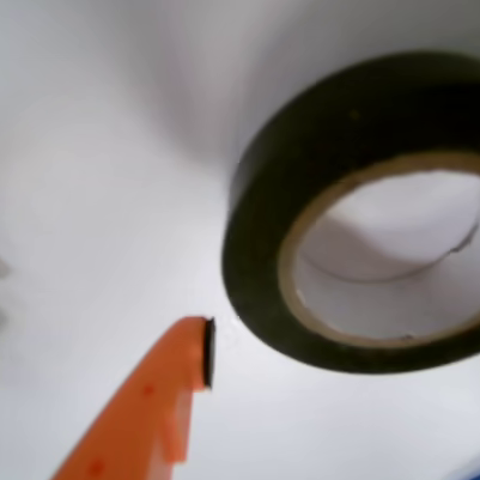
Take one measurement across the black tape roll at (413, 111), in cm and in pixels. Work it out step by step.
True size ≈ 6.1 cm
Edge pixels: (398, 370), (443, 53)
Size in pixels = √((443 − 398)² + (370 − 53)²) = 320 px
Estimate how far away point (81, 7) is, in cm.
6.2
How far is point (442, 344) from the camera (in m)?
0.082
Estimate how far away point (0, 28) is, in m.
0.064
